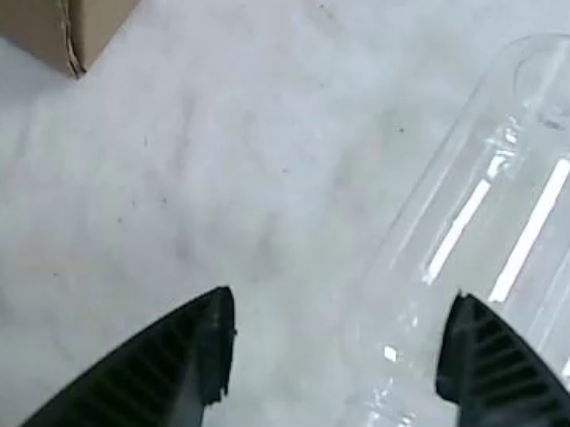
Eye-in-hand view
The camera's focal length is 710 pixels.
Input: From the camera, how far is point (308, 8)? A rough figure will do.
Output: 225 millimetres
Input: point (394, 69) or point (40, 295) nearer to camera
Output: Point (40, 295)
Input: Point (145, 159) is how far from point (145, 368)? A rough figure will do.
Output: 90 millimetres
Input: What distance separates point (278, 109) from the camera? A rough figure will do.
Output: 208 millimetres
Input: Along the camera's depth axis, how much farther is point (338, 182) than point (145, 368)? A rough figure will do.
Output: 92 millimetres
